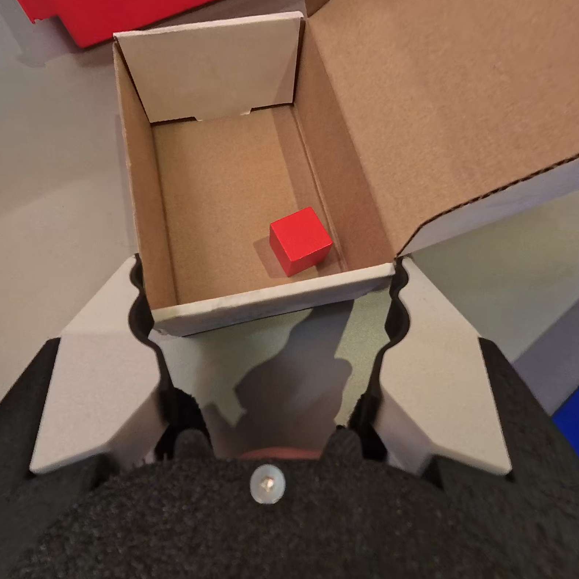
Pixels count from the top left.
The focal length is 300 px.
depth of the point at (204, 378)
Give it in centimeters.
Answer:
Looks like 15.7 centimeters.
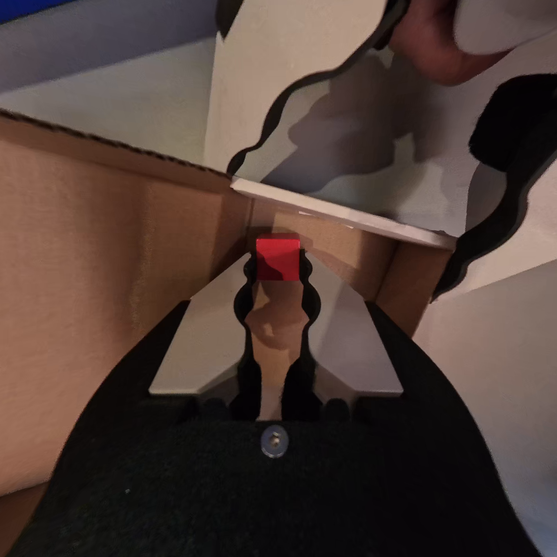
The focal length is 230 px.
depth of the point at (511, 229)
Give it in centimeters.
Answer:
Looks like 7.5 centimeters.
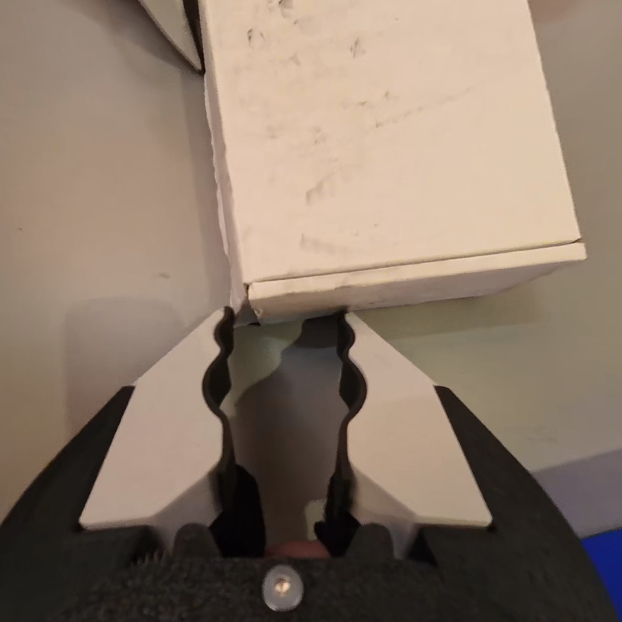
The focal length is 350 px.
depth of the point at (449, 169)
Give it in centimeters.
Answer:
Looks like 11.7 centimeters.
